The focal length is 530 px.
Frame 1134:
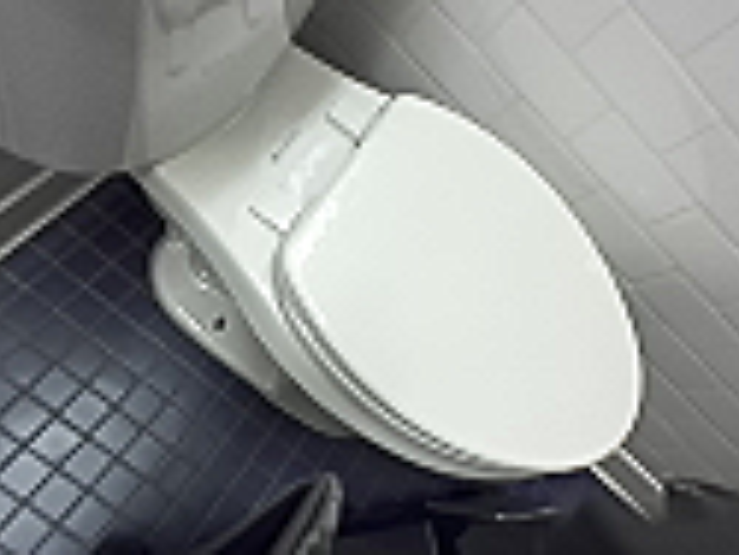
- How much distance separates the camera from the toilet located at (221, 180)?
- 0.474 metres
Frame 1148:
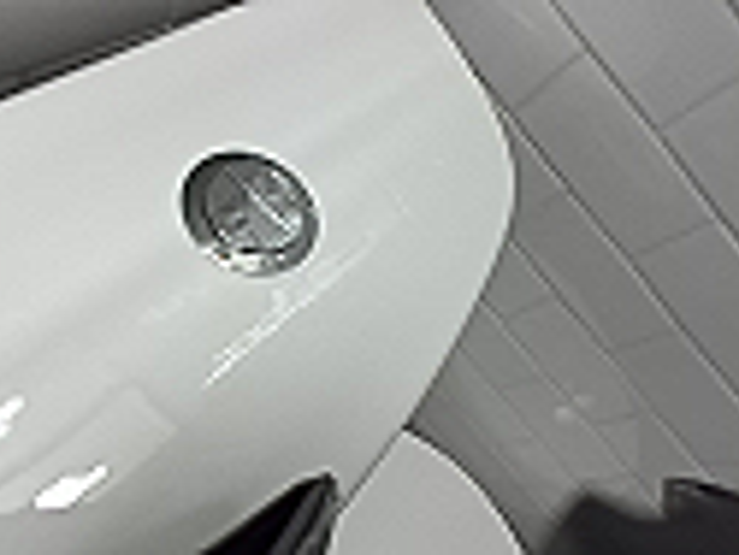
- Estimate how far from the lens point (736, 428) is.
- 0.446 metres
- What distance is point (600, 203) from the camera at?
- 0.414 metres
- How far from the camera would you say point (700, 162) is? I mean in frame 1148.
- 0.360 metres
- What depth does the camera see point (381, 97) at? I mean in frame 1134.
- 0.573 metres
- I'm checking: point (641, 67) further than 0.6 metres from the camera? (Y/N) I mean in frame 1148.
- N
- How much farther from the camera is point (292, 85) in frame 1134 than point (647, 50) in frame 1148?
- 0.219 metres
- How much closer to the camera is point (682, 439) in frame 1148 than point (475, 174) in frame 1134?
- 0.096 metres
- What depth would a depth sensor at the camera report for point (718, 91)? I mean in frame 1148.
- 0.335 metres
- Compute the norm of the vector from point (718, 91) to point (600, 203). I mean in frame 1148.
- 0.111 metres
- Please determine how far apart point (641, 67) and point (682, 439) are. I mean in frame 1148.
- 0.354 metres
